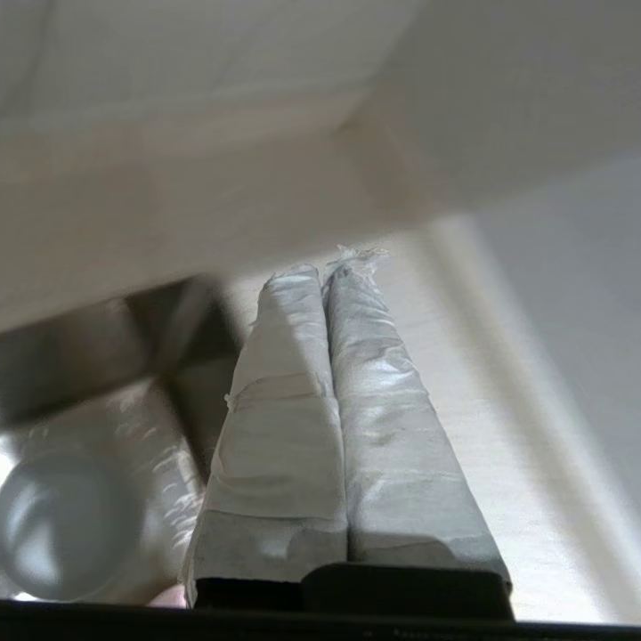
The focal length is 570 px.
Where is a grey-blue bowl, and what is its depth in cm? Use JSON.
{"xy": [62, 525], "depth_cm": 51.2}
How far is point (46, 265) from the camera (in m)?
0.35
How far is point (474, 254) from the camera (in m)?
0.45
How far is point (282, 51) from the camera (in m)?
0.38
